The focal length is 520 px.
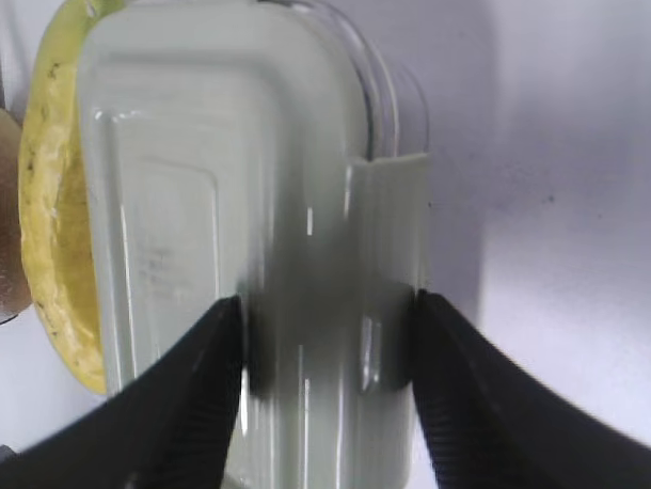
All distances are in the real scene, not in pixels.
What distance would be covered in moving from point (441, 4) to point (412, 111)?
2.9cm

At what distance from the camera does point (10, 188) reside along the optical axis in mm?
262

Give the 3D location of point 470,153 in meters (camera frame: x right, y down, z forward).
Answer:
(0.040, -0.025, 0.143)

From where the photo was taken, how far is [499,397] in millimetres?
78

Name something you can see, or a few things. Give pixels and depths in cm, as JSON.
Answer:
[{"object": "box", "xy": [202, 199], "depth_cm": 11.4}, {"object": "banana", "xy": [51, 231], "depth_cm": 23.2}]

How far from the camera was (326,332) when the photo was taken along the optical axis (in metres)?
0.103

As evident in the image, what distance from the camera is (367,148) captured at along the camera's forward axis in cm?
9.5

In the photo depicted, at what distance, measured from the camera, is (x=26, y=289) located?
0.281 m

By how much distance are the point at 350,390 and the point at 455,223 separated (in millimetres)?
66

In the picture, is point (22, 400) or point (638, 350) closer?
point (638, 350)

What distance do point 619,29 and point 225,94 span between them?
0.290ft

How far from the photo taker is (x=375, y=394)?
10.7 cm

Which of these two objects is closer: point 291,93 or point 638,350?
point 291,93

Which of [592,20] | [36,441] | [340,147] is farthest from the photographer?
[36,441]

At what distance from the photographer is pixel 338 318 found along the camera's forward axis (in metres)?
0.101

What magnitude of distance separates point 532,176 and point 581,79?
1.01 inches

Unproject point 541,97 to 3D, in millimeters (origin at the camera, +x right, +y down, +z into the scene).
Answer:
(54, -36, 129)

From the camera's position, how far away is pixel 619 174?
12.2 cm
